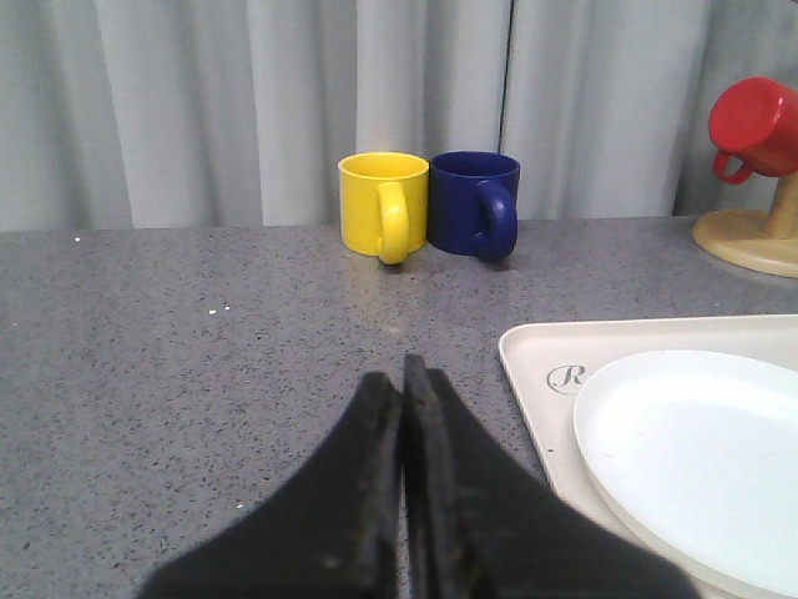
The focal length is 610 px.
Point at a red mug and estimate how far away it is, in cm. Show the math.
Location: (754, 115)
Edges: (753, 77), (753, 171)
Span in pixels = 171 − 77 = 94 px
Real span ≈ 7.8 cm
Depth = focal length × real span ÷ span in pixels = 610 × 7.8 ÷ 94 = 50.6 cm
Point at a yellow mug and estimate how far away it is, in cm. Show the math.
Location: (383, 184)
Edges: (341, 208), (427, 208)
Span in pixels = 427 − 341 = 86 px
Real span ≈ 8.5 cm
Depth = focal length × real span ÷ span in pixels = 610 × 8.5 ÷ 86 = 60.3 cm
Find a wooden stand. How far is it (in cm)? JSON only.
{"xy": [757, 240], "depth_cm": 61.3}
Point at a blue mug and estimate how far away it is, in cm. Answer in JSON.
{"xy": [471, 219], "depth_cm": 58.4}
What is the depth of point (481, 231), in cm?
58.8
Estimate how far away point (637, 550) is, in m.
0.062
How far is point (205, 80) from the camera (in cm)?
63.2
